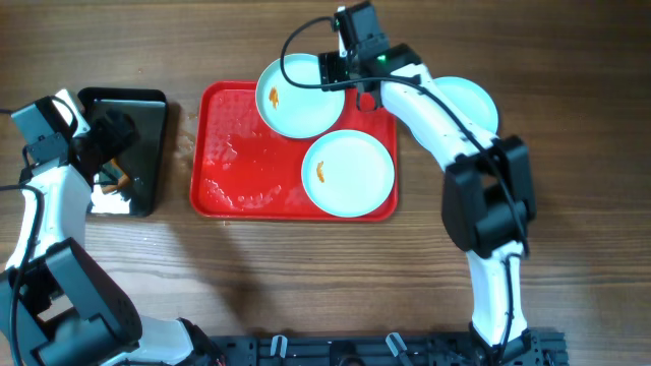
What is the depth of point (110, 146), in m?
0.77
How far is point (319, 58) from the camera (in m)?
0.82
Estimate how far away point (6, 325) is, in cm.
42.0
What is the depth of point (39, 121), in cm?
62.6
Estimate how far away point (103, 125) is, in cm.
75.5
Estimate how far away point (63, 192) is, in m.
0.54
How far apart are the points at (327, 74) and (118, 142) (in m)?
0.37
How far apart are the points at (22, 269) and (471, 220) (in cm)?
46.0
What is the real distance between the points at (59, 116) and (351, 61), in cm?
44.5
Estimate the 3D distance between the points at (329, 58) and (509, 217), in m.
0.42
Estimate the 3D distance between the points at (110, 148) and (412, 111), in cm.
50.0
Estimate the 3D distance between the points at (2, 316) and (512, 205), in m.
0.53
